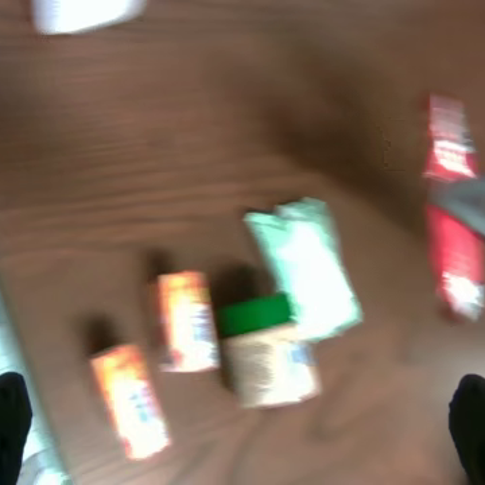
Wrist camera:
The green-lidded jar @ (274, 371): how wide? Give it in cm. Around 6.4 centimetres across.
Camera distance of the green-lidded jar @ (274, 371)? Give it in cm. About 33.9 centimetres.
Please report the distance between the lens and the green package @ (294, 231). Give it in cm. It's 42.6 centimetres away.
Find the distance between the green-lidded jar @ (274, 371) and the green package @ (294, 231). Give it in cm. approx 14.4 centimetres
